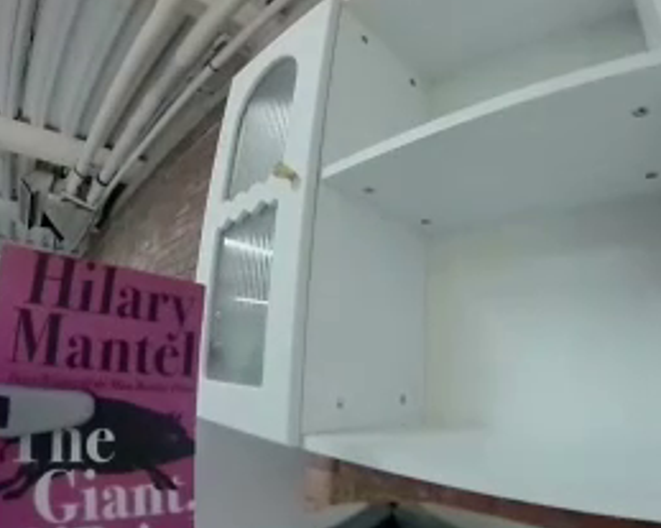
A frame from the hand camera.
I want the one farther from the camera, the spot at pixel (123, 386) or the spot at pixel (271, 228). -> The spot at pixel (271, 228)
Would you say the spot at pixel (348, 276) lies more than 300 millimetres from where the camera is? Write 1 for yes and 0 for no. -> 1
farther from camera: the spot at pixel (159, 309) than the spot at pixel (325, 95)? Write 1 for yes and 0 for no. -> 0
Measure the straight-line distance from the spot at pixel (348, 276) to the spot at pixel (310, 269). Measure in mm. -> 59 millimetres
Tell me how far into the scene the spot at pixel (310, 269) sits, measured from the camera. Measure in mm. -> 449 millimetres
